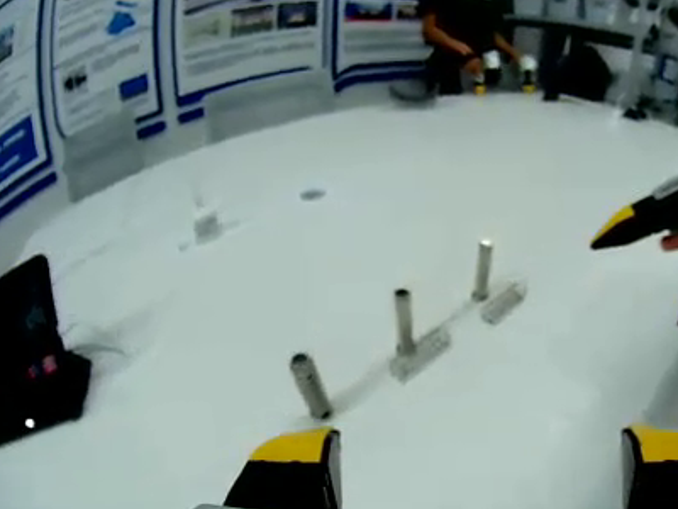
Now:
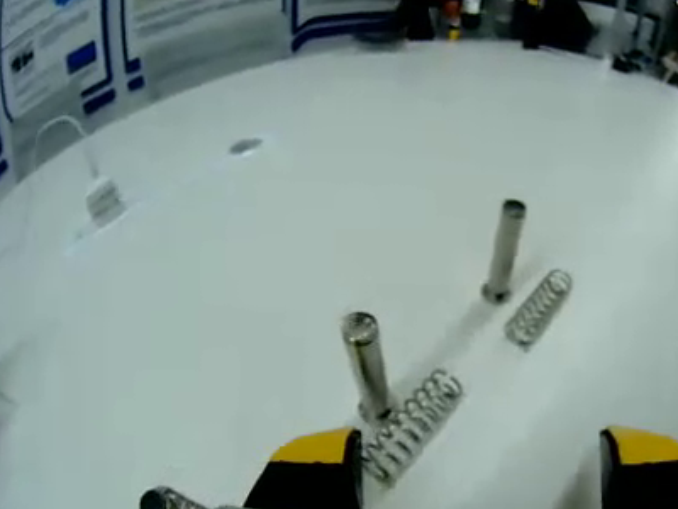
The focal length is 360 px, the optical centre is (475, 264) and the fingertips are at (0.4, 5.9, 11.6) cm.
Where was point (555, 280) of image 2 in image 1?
[516, 289]
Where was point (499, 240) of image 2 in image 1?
[479, 262]
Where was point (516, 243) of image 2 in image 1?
[488, 264]
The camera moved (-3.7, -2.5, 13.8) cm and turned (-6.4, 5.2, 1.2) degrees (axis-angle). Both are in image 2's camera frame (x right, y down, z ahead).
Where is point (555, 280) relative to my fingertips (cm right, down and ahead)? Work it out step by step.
Same point in image 1: (516, 289)
Lens distortion: small
With the camera's turn undone = (516, 289) rotated by (6.4, -5.2, -1.2) degrees = (483, 248)
Shift in x = 483 − 555 = -72 px
Pixels from centre = 483 − 475 = 8 px
Depth = (focal length × move right − pixels from centre × move ahead) / shift = (360 × (-3.7) − 8 × 13.8) / (-72) = (-1332 − 110.4) / (-72) = -1442.4 / (-72) = 20.0 cm
Right of the camera = (x − centre x) × depth / focal length = (555 − 475) × 20.0 / 360 = 4.4 cm
Down from the camera = (y − centre y) × depth / focal length = (280 − 264) × 20.0 / 360 = 0.9 cm
From the fingertips = (right, down, depth) − fingertips = (4.4, 0.9, 20.0) − (0.4, 5.9, 11.6) = (4.0, -5.0, 8.4) cm
Would closing now pinch that exact spot? no
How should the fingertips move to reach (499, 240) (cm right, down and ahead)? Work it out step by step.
Same point in image 1: (479, 262)
Lens distortion: small
With the camera's turn undone = (479, 262) rotated by (6.4, -5.2, -1.2) degrees = (446, 222)
Shift in x = 446 − 499 = -53 px
Pixels from centre = 446 − 475 = -29 px
Depth = (focal length × move right − pixels from centre × move ahead) / shift = (360 × (-3.7) − (-29) × 13.8) / (-53) = (-1332 − (-400.2)) / (-53) = -931.8 / (-53) = 17.6 cm
Right of the camera = (x − centre x) × depth / focal length = (499 − 475) × 17.6 / 360 = 1.2 cm
Down from the camera = (y − centre y) × depth / focal length = (240 − 264) × 17.6 / 360 = -1.2 cm
From the fingertips = (right, down, depth) − fingertips = (1.2, -1.2, 17.6) − (0.4, 5.9, 11.6) = (0.8, -7.1, 6.0) cm
Would closing now pinch that exact spot? no
